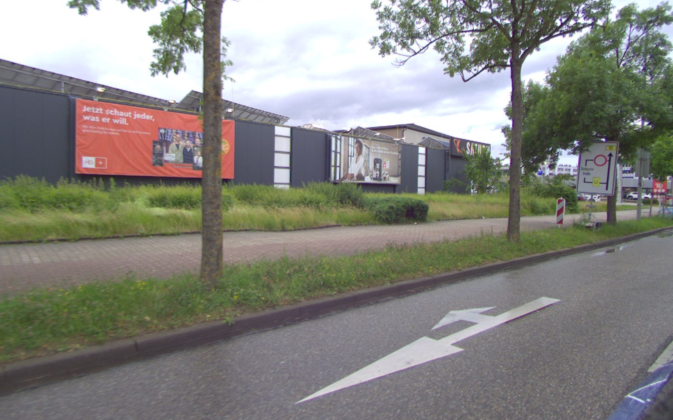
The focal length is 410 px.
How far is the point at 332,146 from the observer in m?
28.3

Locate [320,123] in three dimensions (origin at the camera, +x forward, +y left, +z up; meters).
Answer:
(33.53, 1.35, 6.89)

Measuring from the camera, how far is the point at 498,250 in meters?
9.77

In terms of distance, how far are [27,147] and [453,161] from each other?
34.4 meters

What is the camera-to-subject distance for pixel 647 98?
57.2ft

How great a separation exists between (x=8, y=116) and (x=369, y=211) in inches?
602

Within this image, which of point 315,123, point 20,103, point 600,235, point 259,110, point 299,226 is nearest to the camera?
point 299,226

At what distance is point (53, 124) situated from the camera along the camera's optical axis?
1697 centimetres

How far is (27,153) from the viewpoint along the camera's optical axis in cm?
1641

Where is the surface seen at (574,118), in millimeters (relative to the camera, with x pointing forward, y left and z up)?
(17675, -10017, 3717)

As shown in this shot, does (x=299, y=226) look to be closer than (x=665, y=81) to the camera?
Yes

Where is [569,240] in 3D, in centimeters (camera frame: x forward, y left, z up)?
(1257, -691, -86)

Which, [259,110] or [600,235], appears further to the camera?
[259,110]

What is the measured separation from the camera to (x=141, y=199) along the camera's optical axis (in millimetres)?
12954

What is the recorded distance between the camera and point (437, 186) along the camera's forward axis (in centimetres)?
3848

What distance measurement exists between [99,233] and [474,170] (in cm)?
3752

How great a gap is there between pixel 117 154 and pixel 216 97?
631 inches

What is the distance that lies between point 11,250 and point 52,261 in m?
1.44

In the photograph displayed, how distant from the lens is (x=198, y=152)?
21.3 m

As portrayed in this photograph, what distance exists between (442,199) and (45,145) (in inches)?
846

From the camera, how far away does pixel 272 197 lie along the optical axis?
15.3 m

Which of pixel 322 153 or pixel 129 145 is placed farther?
pixel 322 153

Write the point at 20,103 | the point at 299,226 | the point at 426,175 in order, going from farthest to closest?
1. the point at 426,175
2. the point at 20,103
3. the point at 299,226
